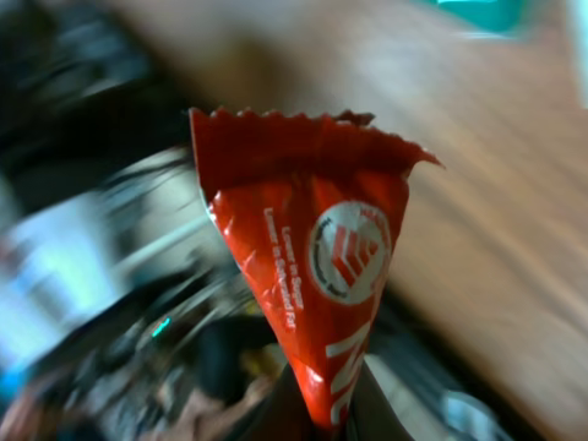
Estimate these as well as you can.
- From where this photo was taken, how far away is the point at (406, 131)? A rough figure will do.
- 8 inches.
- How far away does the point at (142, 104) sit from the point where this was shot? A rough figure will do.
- 13 inches.
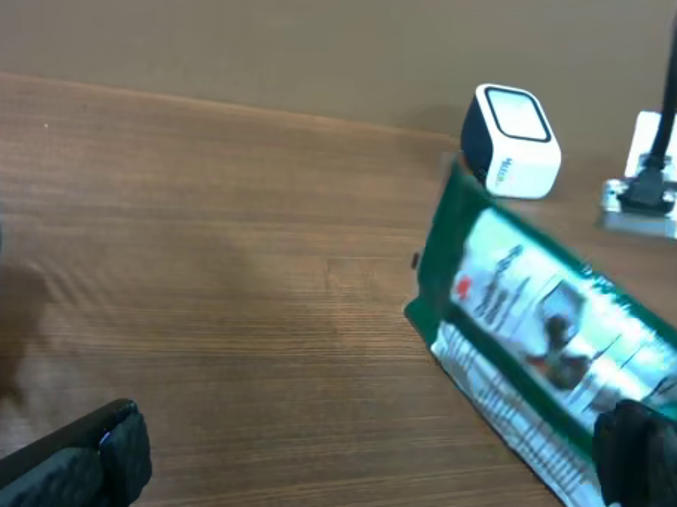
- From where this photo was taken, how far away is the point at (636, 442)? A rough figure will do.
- 3 inches.
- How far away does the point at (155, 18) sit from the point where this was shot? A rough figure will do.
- 21 inches.
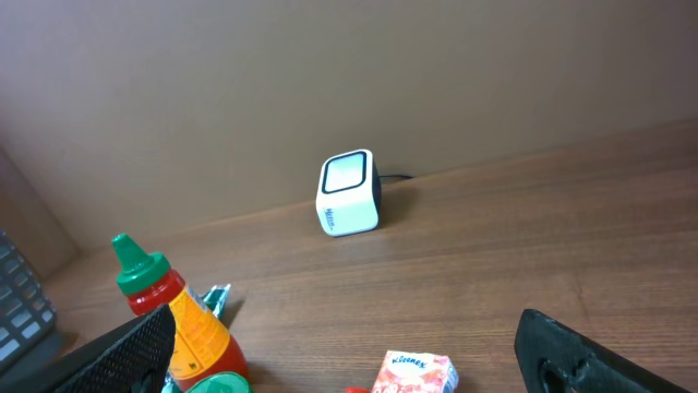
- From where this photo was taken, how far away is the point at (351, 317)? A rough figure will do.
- 15 inches.
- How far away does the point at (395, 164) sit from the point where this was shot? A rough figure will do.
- 25 inches.
